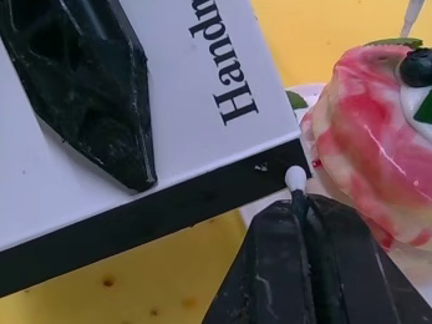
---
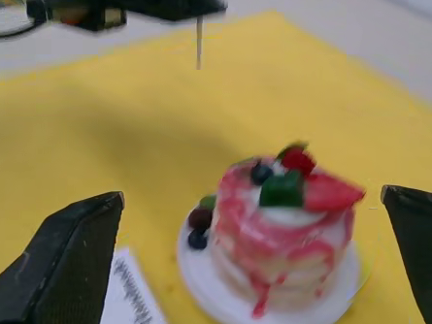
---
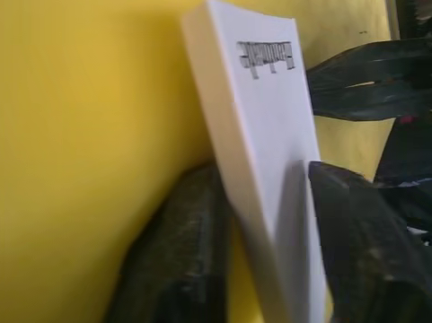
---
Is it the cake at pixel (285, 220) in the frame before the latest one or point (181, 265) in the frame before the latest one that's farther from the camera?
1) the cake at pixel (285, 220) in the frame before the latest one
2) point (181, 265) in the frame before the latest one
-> 2
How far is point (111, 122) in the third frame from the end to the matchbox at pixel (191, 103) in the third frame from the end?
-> 0.018 m
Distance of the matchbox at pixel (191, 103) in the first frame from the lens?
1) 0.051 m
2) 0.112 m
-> 2
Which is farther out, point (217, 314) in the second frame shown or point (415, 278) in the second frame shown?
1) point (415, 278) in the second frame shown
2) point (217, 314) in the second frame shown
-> 2
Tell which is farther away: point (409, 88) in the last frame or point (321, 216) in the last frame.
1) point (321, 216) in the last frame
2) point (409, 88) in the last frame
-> 2
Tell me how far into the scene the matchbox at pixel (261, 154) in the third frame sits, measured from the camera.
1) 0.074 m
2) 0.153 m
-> 1
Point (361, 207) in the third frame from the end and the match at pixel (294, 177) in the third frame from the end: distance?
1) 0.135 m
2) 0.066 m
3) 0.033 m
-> 2
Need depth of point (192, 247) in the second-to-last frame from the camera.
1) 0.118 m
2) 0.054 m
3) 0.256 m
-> 3
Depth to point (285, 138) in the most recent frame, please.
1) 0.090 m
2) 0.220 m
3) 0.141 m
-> 1
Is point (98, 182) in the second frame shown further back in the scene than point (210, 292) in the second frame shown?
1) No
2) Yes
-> 2
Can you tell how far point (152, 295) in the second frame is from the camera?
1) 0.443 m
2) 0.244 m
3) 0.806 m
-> 2
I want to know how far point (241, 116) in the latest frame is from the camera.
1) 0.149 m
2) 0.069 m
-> 2
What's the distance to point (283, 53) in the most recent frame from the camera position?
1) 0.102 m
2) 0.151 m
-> 1
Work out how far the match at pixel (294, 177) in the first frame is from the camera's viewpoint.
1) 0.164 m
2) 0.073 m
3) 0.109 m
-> 3
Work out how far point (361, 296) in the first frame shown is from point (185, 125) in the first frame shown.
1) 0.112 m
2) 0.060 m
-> 2
